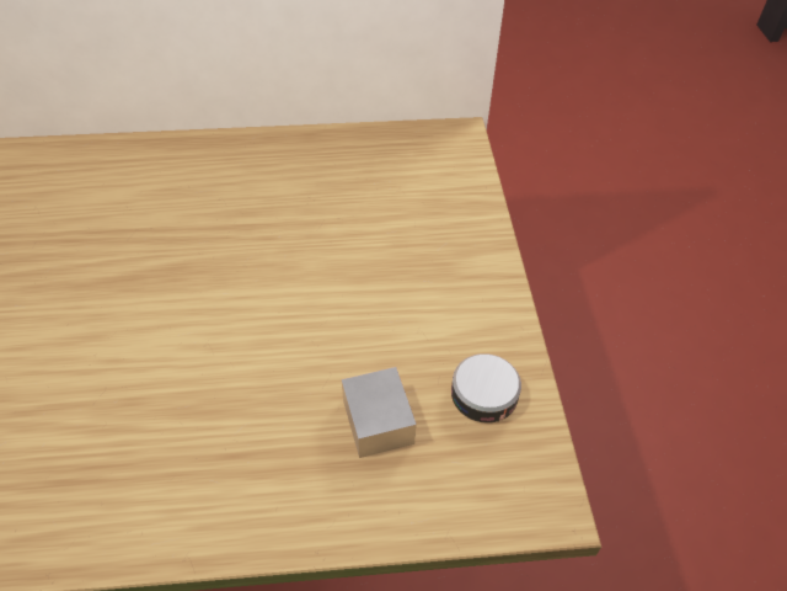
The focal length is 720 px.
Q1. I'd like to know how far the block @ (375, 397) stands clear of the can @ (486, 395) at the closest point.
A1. 0.063 metres.

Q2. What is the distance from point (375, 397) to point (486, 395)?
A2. 0.135 metres.

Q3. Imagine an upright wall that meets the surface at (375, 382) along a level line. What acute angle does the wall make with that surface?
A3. 90 degrees.

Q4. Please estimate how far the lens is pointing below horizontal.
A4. 50 degrees.

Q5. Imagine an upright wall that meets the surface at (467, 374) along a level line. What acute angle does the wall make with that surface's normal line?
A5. 0 degrees.

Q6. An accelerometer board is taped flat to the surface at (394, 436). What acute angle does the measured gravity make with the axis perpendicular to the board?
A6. 89 degrees.

